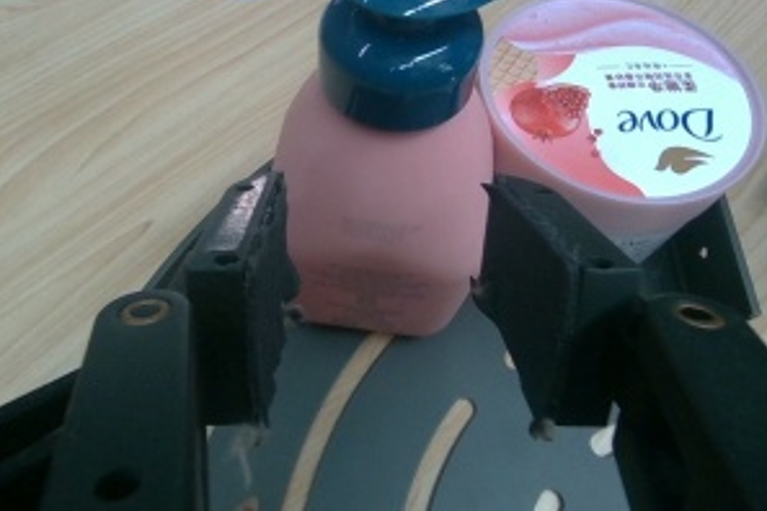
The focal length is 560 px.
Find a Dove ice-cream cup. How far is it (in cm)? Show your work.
Location: (626, 107)
Opposite edges: (495, 34), (730, 184)
Size in pixels = sqrt((730 - 495)**2 + (184 - 34)**2) = 279 px
Actual size ~ 9.1 cm
Distance from the camera = focal length * actual size / size in pixels = 560 * 9.1 / 279 = 18.3 cm
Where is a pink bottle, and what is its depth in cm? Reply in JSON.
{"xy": [383, 156], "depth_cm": 12.5}
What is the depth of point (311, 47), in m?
0.30
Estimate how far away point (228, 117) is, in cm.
27.8
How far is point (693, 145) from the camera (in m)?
0.18
